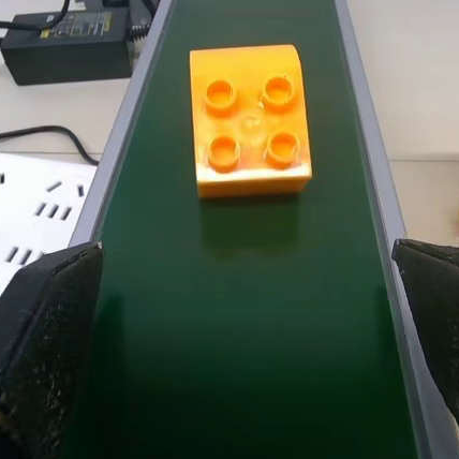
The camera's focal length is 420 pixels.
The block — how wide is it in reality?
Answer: Approximately 1.2 inches
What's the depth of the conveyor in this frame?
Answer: Approximately 4.1 inches
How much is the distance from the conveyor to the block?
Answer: Approximately 2.0 inches
